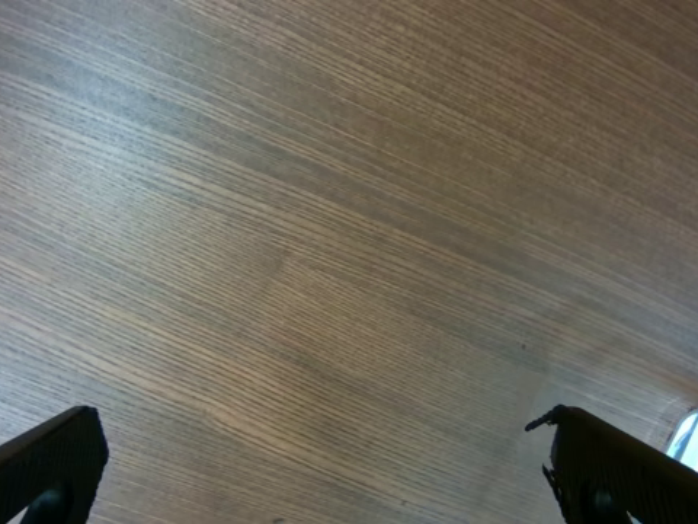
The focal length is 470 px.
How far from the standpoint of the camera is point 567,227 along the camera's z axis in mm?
263

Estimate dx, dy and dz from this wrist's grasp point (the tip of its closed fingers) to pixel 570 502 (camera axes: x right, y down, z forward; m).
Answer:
(0.047, 0.012, -0.005)

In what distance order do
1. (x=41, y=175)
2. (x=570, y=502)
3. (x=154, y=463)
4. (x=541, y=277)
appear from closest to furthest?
1. (x=570, y=502)
2. (x=41, y=175)
3. (x=154, y=463)
4. (x=541, y=277)

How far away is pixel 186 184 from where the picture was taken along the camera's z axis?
23.2 cm

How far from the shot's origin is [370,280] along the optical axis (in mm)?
250

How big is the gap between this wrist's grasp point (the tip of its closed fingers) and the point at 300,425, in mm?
167

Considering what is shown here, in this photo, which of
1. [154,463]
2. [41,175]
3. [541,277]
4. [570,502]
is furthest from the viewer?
[541,277]

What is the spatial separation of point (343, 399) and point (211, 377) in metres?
0.07

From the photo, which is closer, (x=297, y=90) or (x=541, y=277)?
(x=297, y=90)

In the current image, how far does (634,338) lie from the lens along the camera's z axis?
27.5 centimetres

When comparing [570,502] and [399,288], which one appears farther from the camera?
[399,288]

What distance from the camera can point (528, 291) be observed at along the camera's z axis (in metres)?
0.26

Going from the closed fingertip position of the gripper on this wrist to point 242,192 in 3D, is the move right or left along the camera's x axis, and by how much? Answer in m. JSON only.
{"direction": "left", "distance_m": 0.049}

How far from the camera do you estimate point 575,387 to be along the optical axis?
273mm

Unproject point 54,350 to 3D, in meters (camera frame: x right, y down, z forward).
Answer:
(-0.148, 0.044, 0.230)

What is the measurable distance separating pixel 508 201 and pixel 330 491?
0.18m

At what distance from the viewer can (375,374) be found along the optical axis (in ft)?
0.84

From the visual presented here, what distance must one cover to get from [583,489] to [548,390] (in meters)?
0.20

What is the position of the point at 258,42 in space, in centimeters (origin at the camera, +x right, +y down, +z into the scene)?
(-4.5, -10.8, 23.0)

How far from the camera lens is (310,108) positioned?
0.777 feet

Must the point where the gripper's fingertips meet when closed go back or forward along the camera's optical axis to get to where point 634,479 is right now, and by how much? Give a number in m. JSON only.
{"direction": "back", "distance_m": 0.023}

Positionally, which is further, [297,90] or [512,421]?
[512,421]

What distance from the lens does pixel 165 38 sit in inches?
8.81

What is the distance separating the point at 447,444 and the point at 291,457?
87 mm

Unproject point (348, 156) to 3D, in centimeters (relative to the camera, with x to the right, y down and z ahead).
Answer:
(-0.1, -5.4, 24.2)

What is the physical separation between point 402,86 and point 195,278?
0.14 metres

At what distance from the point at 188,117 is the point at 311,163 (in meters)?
0.07
